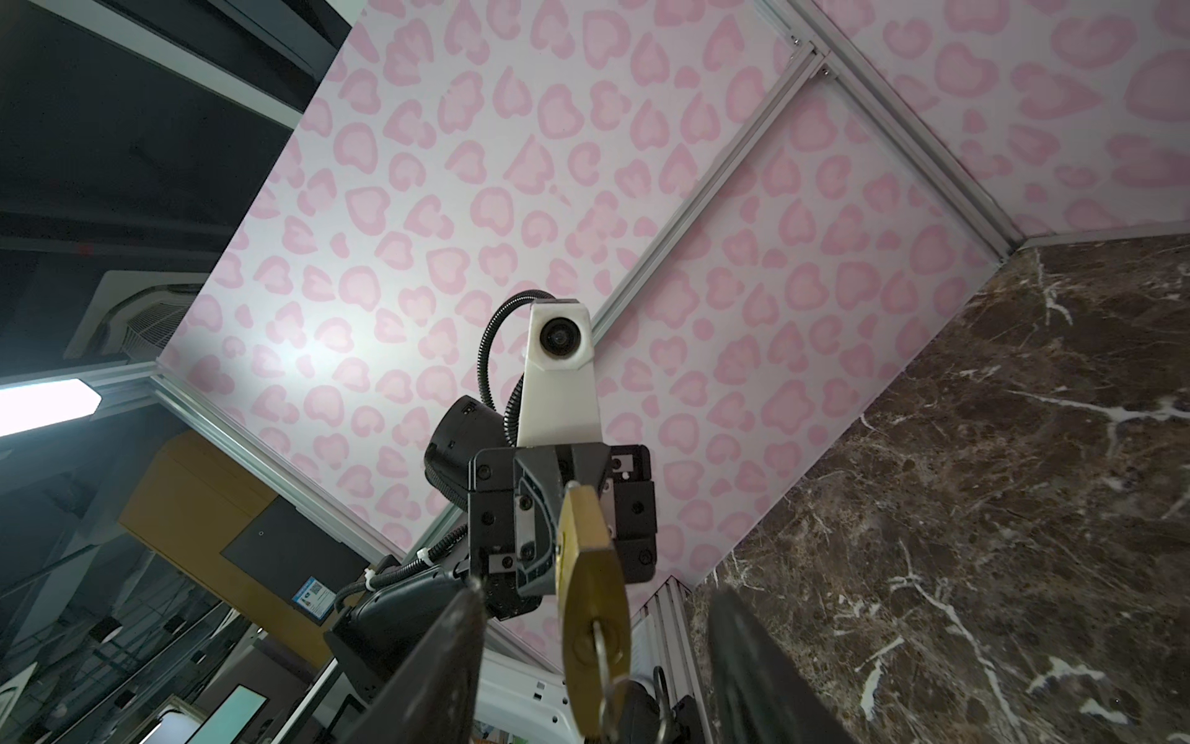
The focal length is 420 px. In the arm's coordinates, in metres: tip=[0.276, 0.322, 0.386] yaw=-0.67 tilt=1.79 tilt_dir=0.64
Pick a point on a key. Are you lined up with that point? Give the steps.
Key: pixel (600, 643)
Going straight down, the gripper lands: below the picture
Gap right in the picture ~ -0.007 m
Gap up in the picture ~ 0.004 m
Picture right, in the arm's axes = (cos(yaw), sin(yaw)) = (cos(-0.67), sin(-0.67)) = (0.784, -0.621)
Picture up, in the arm's axes = (-sin(yaw), cos(yaw)) = (0.621, 0.784)
Move = gap right * picture right + gap up * picture up = -0.007 * (0.784, -0.621) + 0.004 * (0.621, 0.784) = (-0.003, 0.007) m
Goal = tip + move = (0.276, 0.322) + (-0.003, 0.007) = (0.273, 0.329) m
Distance to move = sqrt((-0.003)**2 + 0.007**2) = 0.008 m
Lined up (within 0.02 m)? 0.008 < 0.02, so yes
